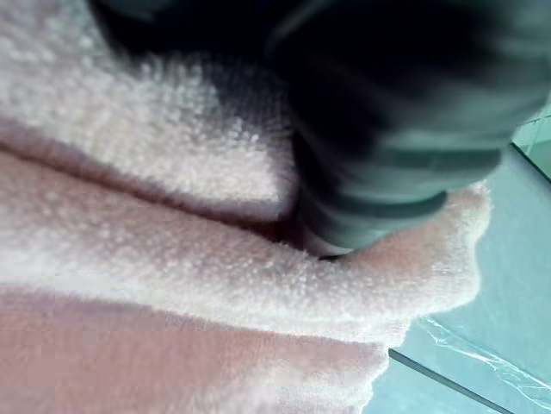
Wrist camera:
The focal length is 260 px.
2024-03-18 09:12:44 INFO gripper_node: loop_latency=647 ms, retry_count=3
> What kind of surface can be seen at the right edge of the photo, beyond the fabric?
A pale blue-green tiled or panelled surface
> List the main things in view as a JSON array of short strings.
["fluffy pink fabric", "dark blurry ridged object", "pale blue-green surface with dark lines"]
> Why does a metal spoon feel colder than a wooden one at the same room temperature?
Metal conducts heat away from your hand faster than wood does.
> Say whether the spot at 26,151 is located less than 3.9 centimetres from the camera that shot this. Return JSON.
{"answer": false}
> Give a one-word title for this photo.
Softness
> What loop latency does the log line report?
647 ms
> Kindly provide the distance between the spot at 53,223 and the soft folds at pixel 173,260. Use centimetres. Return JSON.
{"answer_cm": 3.0}
